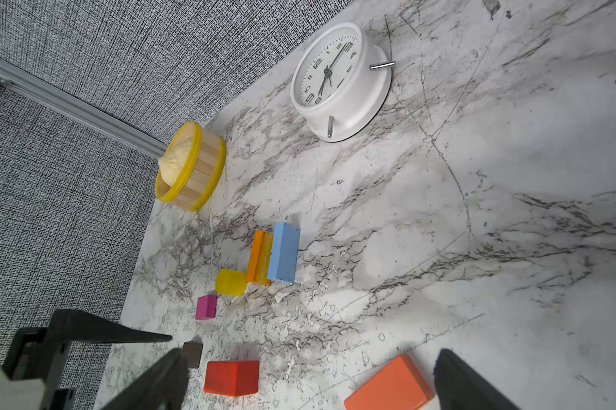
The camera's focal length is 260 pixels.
If a tag for the gripper must sit beside it facing away from the orange block at 397,391, should it go on the gripper's right or left side?
A: right
B: left
B: left
Which of the orange block at 397,391 or the yellow cylinder at 232,279 sits with a smaller gap to the image's upper border?
A: the orange block
B: the yellow cylinder
B: the yellow cylinder
Which side edge of the image does the yellow cylinder at 232,279 fail to be nearer to than the orange block at 397,391, left or right?
A: left
B: right
B: right
